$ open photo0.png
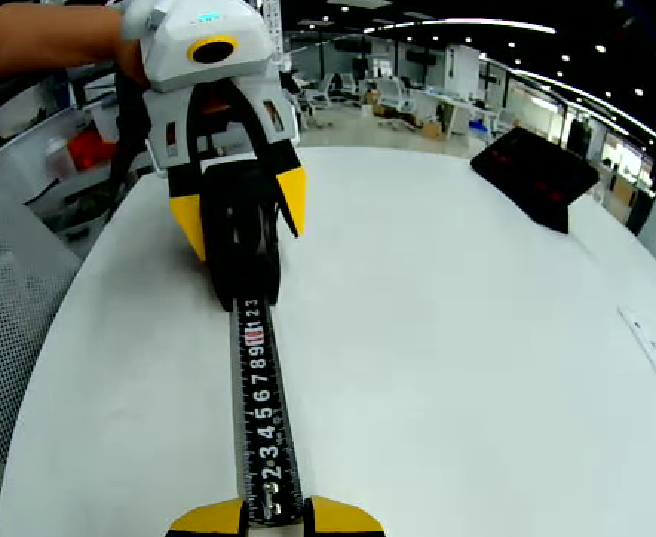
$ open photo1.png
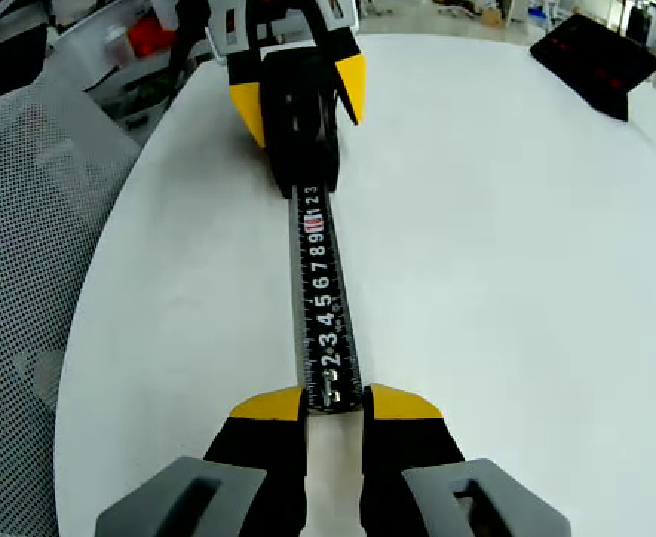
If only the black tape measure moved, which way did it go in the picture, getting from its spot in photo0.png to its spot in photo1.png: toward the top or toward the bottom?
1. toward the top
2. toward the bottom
1
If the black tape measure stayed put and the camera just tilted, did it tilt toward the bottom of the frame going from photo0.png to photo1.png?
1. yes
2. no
1
